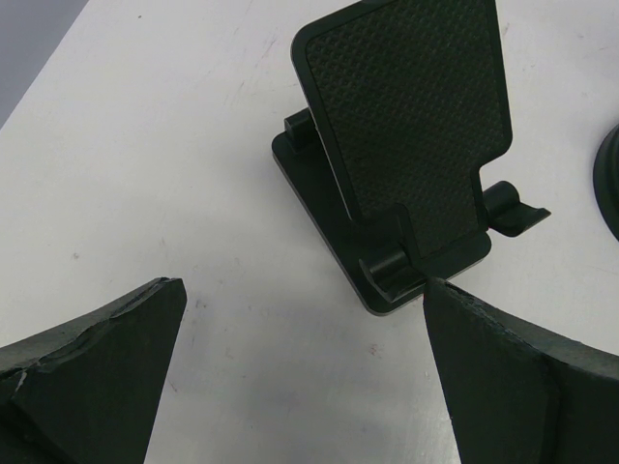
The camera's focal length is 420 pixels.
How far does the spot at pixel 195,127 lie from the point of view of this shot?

approx. 259 mm

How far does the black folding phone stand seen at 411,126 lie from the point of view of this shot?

approx. 147 mm

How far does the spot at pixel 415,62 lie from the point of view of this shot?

approx. 139 mm

